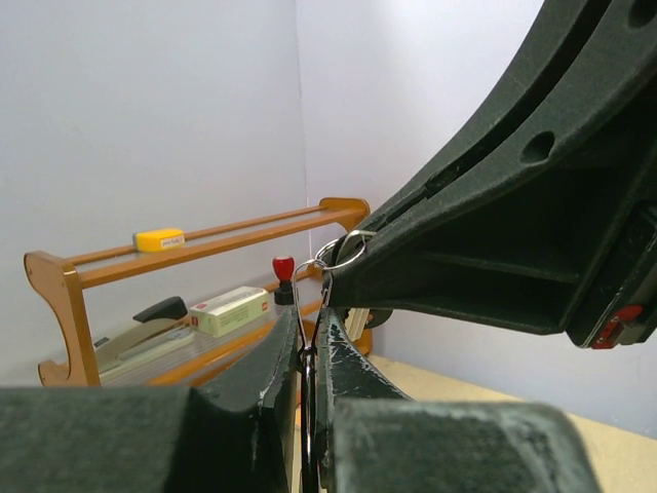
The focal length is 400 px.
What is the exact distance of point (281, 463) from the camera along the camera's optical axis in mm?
64

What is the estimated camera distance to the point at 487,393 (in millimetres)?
651

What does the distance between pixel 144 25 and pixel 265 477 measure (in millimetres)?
683

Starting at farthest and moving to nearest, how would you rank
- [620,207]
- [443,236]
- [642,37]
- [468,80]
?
[468,80]
[443,236]
[620,207]
[642,37]

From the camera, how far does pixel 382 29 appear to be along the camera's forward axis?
69.7 cm

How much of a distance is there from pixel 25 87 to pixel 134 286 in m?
0.287

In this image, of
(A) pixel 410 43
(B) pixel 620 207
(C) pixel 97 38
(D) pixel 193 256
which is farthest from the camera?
(A) pixel 410 43

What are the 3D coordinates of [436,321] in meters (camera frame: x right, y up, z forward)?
(0.195, -0.136, 0.754)

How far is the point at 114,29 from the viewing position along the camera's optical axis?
1.784ft

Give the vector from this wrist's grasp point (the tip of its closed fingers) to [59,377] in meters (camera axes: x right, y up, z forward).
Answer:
(-0.283, -0.110, 0.270)

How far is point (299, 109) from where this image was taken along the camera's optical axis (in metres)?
0.841

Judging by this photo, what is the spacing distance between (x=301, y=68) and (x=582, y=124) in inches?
32.39

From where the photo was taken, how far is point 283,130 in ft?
2.663

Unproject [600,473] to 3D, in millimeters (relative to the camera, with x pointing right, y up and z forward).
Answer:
(323, -271, 479)

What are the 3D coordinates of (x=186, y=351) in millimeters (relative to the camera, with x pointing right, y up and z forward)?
(-188, -130, 508)

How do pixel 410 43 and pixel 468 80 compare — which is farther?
pixel 410 43

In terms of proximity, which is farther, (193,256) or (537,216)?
(193,256)

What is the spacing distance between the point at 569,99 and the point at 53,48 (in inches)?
23.95

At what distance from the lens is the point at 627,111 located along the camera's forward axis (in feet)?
0.307

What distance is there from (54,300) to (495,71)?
25.08 inches

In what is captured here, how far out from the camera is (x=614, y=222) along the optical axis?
0.338 feet

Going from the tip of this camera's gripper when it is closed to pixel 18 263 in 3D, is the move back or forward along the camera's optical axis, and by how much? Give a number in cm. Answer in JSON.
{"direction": "forward", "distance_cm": 33.6}

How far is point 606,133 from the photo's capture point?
0.304 ft

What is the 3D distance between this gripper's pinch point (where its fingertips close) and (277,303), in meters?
0.518

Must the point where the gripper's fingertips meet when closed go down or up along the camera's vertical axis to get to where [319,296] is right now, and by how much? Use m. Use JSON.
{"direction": "down", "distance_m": 0.055}

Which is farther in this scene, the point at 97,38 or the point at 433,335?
the point at 433,335

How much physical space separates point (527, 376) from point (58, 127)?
30.83 inches
